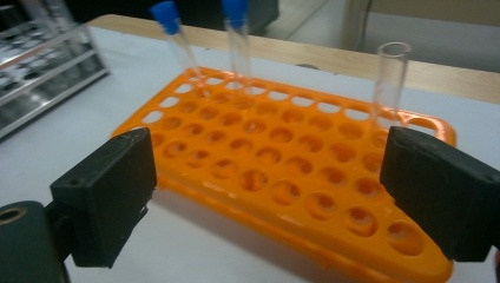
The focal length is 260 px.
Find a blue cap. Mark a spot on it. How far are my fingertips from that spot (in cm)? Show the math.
Where the fingertips would meet: at (269, 156), depth ≈ 11.2 cm
Blue cap: at (235, 18), depth ≈ 17.5 cm
Ahead = object depth - fingertip depth = 17.5 - 11.2 = 6.3 cm
Right of the fingertips ≈ -1.9 cm
Down from the fingertips ≈ -9.1 cm
Total distance = √(ahead² + right² + down²) = √(6.3² + (-1.9)² + (-9.1)²) = 11.2 cm
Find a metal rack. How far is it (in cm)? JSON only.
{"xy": [37, 85], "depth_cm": 30.9}
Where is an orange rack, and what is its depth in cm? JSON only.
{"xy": [271, 153], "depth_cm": 18.4}
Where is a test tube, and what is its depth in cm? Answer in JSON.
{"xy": [242, 73], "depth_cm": 20.7}
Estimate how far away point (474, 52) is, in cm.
152.8
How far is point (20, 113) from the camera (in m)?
0.30
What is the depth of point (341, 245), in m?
0.14
